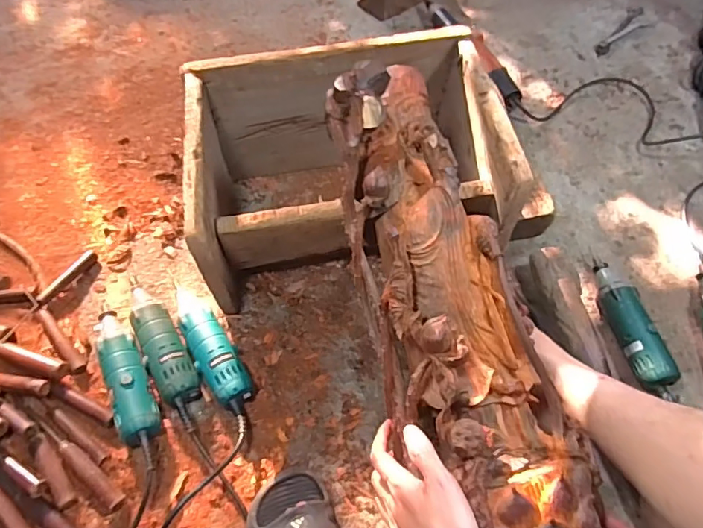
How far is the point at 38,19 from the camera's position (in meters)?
1.182

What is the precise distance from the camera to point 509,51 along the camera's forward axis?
3.604 feet

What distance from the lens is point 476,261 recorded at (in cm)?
53.1

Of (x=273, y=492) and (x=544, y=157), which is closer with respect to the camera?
(x=273, y=492)

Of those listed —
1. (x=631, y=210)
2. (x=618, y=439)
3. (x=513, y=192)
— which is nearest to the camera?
(x=618, y=439)

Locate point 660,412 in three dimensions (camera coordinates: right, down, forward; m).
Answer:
(0.281, 0.135, 0.458)

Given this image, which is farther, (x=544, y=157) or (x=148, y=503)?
(x=544, y=157)

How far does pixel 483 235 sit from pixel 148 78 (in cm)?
87.7

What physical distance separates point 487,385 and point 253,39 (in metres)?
0.973

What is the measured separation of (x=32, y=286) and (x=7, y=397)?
177 mm

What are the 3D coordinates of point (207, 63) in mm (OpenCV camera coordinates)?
(-202, -281, 709)

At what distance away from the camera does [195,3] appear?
4.002ft

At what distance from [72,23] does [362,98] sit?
3.289 feet

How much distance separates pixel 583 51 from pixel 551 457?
3.072ft

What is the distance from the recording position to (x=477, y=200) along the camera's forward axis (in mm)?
711

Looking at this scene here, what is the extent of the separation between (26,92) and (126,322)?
2.091 feet

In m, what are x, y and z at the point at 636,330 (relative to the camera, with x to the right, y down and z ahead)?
(0.401, 0.093, 0.710)

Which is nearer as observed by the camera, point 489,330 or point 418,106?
point 489,330

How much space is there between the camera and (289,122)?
2.643ft

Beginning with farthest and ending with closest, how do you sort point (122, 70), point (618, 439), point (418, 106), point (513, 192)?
point (122, 70) > point (513, 192) > point (418, 106) > point (618, 439)

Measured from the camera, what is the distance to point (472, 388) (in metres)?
0.486

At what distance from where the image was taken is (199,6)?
3.991 ft

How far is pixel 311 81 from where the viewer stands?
0.748 metres
